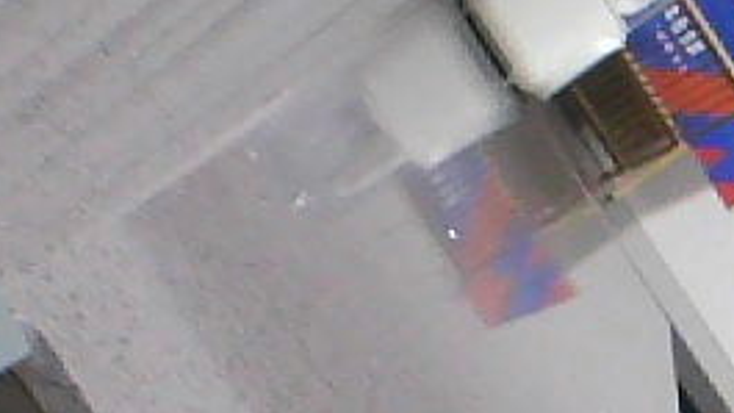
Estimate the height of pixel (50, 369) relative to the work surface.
Around 0.0 centimeters
